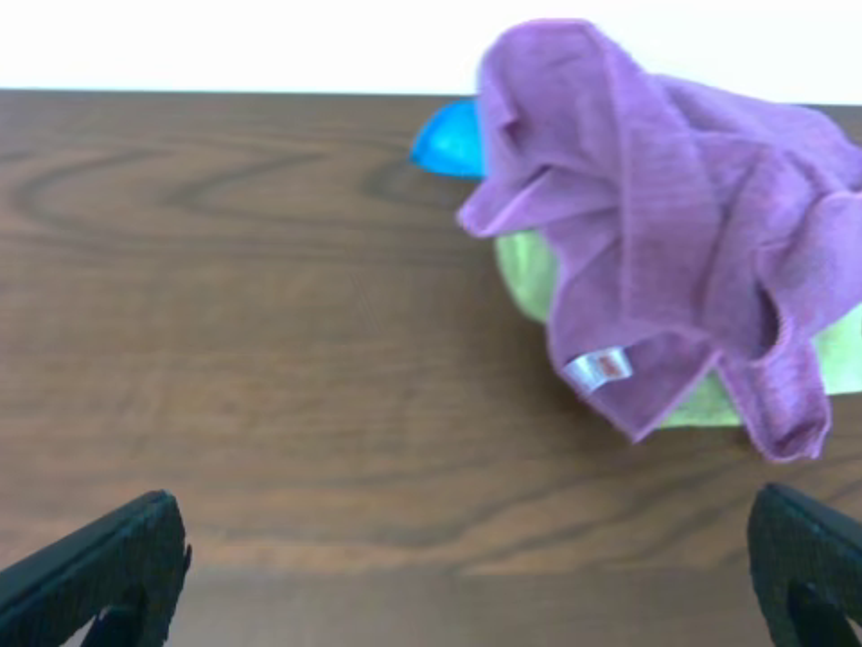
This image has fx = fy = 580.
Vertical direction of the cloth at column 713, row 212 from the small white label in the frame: up
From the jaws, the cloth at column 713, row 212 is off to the right as seen in the photo.
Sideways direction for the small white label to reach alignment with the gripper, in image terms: left.
